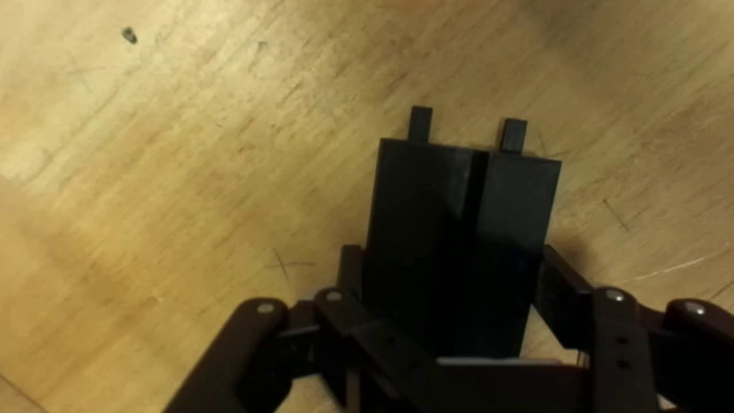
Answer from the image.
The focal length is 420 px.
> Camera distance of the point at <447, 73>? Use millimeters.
approximately 156 mm
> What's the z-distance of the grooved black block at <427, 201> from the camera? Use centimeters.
approximately 15.1 cm
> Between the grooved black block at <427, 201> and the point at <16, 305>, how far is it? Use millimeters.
approximately 169 mm
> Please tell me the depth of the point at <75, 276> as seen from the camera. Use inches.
approximately 6.6 in
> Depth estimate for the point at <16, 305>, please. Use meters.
approximately 0.170 m
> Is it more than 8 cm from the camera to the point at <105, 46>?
yes
